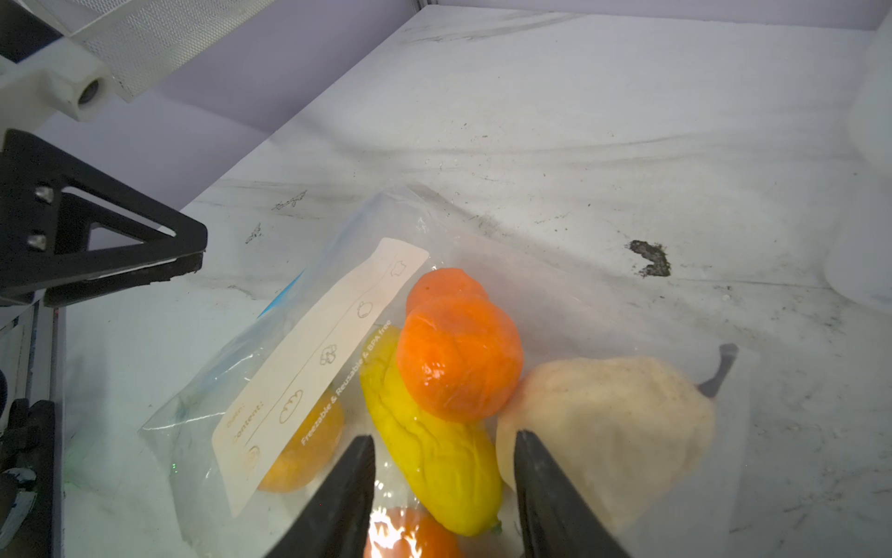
Figure out whether the bag at pixel (574, 316) lies left or right of the hand.
right
In this image, is the orange ball at pixel (450, 351) less than 2 centimetres from the tips of the fingers? Answer yes or no.
no
How far does the hand need to go straight ahead to be even with the bag at pixel (574, 316)? Round it. Write numbers in words.
eleven centimetres
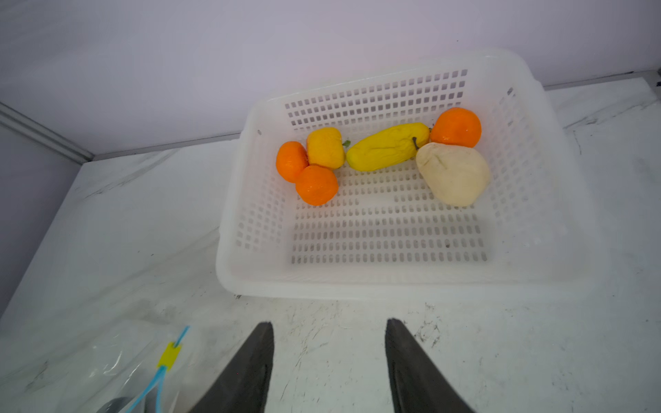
Figure out whether the long yellow fruit at pixel (384, 149) lies left or right of the hand.
right
In this image, is the orange ball at pixel (458, 128) less than 39 centimetres from the tips of the fingers? Answer yes or no.
yes
How far does the hand need to go straight ahead to be even with the long yellow fruit at pixel (384, 149)? Round it. Write numbers in words.
twenty-five centimetres
